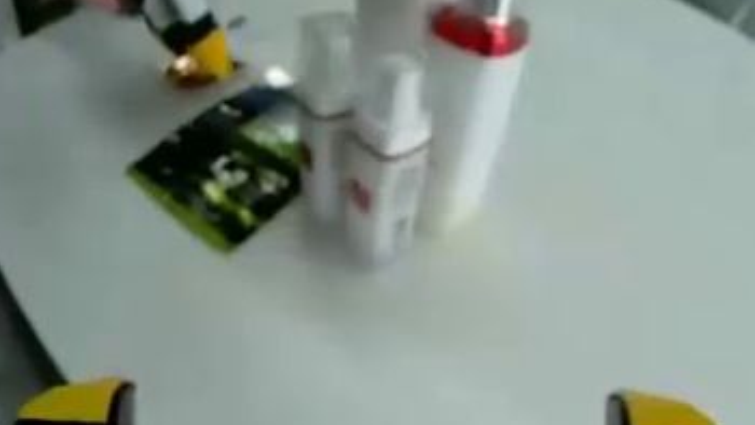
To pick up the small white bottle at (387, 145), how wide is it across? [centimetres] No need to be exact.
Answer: Probably around 3 cm.
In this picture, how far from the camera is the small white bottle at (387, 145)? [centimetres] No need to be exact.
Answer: It's about 19 cm away.
